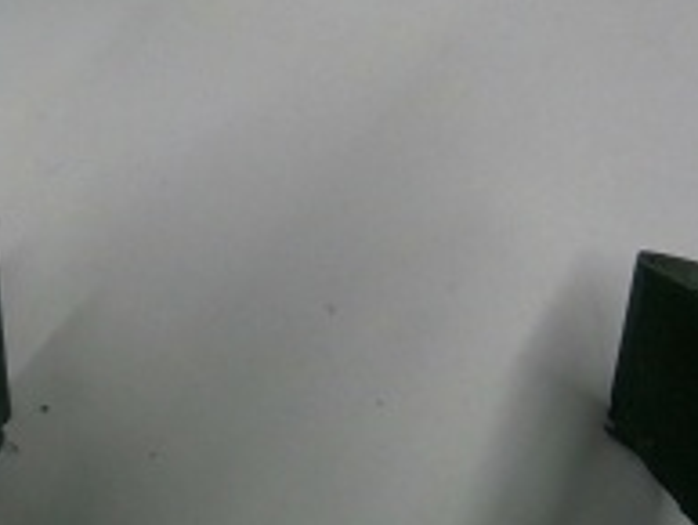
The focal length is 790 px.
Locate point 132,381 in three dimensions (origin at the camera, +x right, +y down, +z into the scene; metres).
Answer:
(-0.030, 0.016, 0.104)

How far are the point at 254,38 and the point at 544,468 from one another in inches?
3.20

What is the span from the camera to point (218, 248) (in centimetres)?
11.4

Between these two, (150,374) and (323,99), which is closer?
(150,374)

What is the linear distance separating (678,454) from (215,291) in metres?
0.060

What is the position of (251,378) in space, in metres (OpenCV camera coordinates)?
(-0.014, 0.016, 0.106)

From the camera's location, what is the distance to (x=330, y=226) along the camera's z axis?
0.118 metres

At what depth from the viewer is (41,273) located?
109 millimetres

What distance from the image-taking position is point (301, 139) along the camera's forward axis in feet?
0.408

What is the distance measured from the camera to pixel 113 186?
0.382ft

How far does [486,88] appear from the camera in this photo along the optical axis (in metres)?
0.133

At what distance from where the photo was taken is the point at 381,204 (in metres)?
0.121

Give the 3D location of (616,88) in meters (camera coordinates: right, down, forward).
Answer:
(0.044, -0.029, 0.136)

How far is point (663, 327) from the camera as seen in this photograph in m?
0.087

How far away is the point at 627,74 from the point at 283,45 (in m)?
0.058

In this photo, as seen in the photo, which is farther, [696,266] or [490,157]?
[490,157]

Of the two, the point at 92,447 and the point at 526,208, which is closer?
the point at 92,447

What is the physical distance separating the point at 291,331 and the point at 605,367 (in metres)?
0.044

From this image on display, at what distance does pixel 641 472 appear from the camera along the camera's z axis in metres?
0.108

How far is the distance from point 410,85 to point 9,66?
6.7 cm

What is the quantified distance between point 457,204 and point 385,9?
40 millimetres
